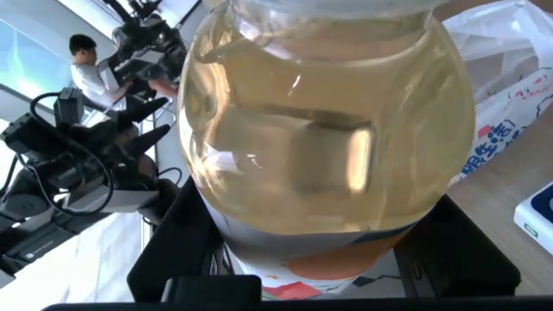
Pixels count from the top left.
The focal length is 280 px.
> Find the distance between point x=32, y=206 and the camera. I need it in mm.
~495 millimetres.
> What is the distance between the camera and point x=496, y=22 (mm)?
~404 millimetres.
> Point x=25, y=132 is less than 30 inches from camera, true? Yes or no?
Yes.
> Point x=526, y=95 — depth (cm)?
~35.4 centimetres.
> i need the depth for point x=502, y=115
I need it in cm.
~35.9 centimetres.
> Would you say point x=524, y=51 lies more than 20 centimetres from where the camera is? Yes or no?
Yes.
